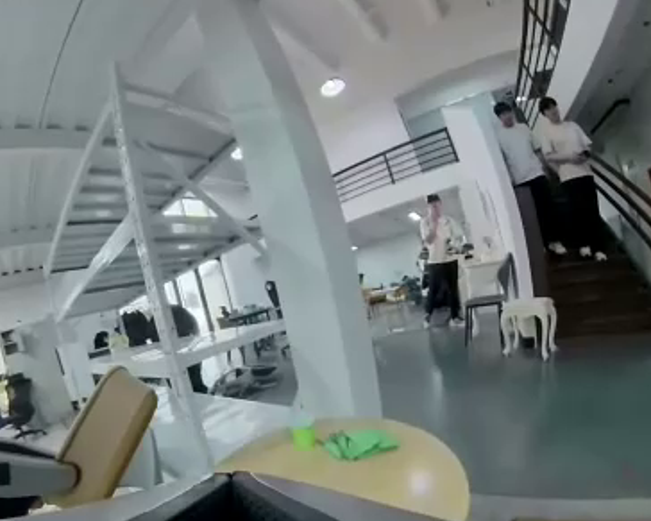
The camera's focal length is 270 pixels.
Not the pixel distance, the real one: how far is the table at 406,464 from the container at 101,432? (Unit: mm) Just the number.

587

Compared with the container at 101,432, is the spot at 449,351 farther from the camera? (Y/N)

Y.

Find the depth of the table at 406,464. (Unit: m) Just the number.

0.489

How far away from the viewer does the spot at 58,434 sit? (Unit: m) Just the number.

2.067

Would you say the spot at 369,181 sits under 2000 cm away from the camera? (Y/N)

Y.

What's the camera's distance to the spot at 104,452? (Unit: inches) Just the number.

5.6

